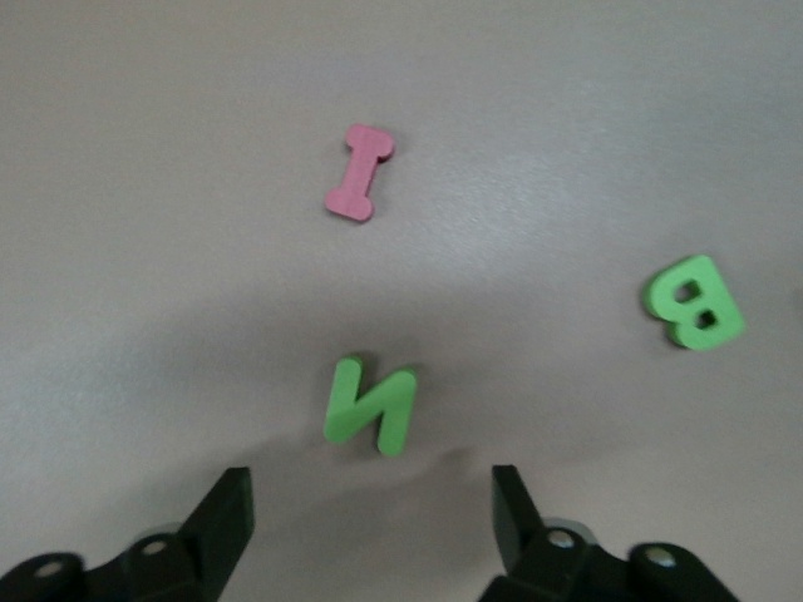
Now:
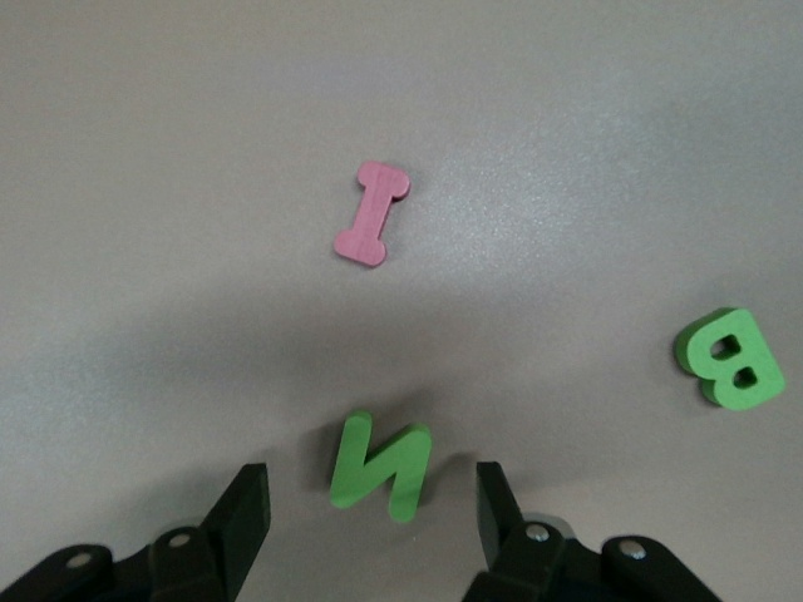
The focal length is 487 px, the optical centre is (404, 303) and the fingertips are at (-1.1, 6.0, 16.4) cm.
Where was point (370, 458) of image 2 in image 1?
[360, 397]
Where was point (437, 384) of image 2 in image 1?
[423, 339]
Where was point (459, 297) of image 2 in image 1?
[442, 253]
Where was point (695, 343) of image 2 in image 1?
[660, 288]
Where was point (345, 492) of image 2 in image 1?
[338, 428]
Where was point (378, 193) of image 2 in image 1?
[364, 154]
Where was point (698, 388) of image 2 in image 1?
[663, 330]
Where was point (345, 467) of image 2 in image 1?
[338, 404]
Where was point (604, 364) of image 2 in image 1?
[576, 310]
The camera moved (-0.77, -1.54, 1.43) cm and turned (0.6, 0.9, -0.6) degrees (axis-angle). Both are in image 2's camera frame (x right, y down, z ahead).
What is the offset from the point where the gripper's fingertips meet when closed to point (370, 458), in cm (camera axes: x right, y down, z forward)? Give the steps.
Match in image 1: (360, 397)
Lens distortion: small
With the camera's turn undone = (360, 397) rotated by (-0.6, -0.9, 0.6) degrees = (351, 402)
Parallax in y = 402 - 458 = -56 px
Pixels from centre = 402 - 303 = 99 px
Depth = (focal length · move down - pixels from centre · move ahead) / parallax = (487 · (-1.54) - 99 · 1.43) / (-56) = (-749.98 - 141.57) / (-56) = -891.55 / (-56) = 15.9 cm
Right of the camera = (x - centre x) · depth / focal length = (370 - 404) · 15.9 / 487 = -1.1 cm
Down from the camera = (y - centre y) · depth / focal length = (458 - 303) · 15.9 / 487 = 5.1 cm
Offset = (right, down, depth) - fingertips = (-1.1, 5.1, 15.9) - (-1.1, 6.0, 16.4) = (0.0, -0.9, -0.5) cm
Between the fingers? yes
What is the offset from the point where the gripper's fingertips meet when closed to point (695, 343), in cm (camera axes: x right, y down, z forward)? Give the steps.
Match in image 1: (660, 288)
Lens distortion: small
With the camera's turn undone = (660, 288) rotated by (-0.6, -0.9, 0.6) degrees = (650, 296)
Parallax in y = 296 - 343 = -47 px
Pixels from centre = 296 - 303 = -7 px
Depth = (focal length · move down - pixels from centre · move ahead) / parallax = (487 · (-1.54) - (-7) · 1.43) / (-47) = (-749.98 - (-10.01)) / (-47) = -739.97 / (-47) = 15.7 cm
Right of the camera = (x - centre x) · depth / focal length = (695 - 404) · 15.7 / 487 = 9.4 cm
Down from the camera = (y - centre y) · depth / focal length = (343 - 303) · 15.7 / 487 = 1.3 cm
Offset = (right, down, depth) - fingertips = (9.4, 1.3, 15.7) - (-1.1, 6.0, 16.4) = (10.5, -4.7, -0.7) cm
Between the fingers? no
